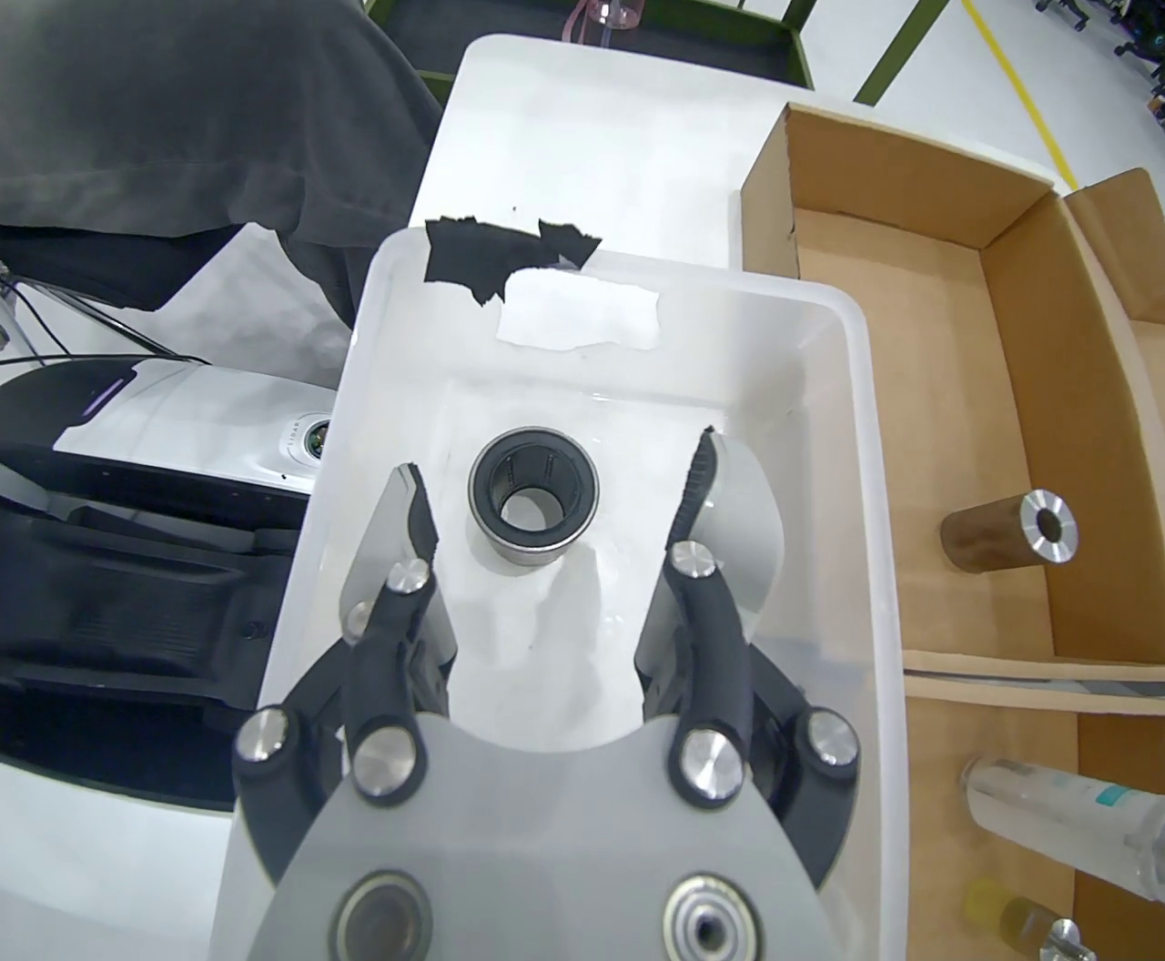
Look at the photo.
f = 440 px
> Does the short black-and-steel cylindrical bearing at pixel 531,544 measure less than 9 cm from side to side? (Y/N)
Y
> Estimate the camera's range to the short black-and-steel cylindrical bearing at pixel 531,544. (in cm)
16.9 cm
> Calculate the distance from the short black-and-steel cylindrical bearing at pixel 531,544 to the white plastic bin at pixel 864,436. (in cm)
13.4 cm
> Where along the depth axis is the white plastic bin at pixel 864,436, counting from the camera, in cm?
16.2 cm
